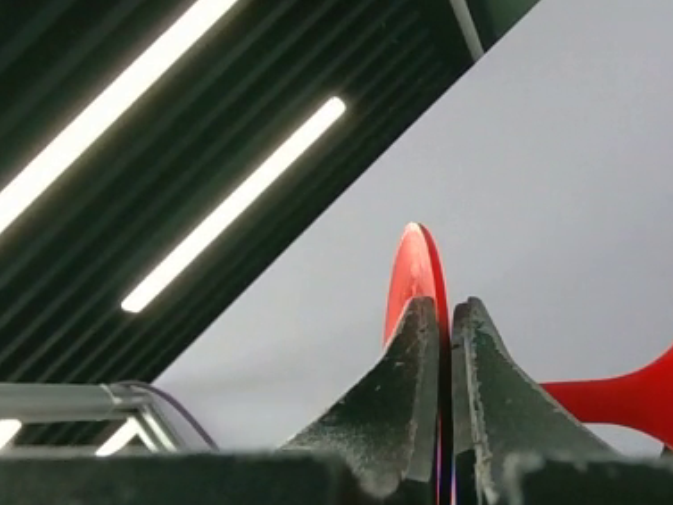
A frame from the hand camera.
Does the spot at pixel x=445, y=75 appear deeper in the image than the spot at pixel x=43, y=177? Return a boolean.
true
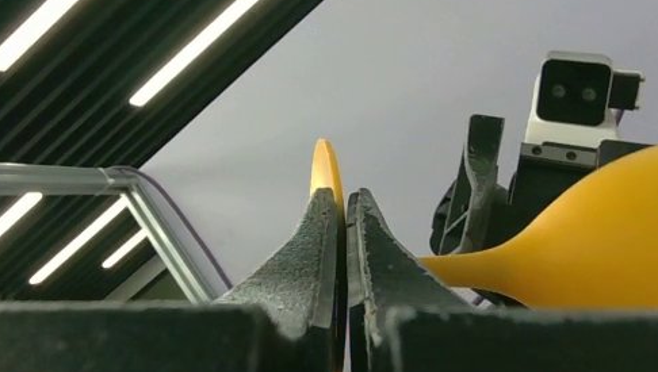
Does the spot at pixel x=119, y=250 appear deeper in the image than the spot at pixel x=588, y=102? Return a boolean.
true
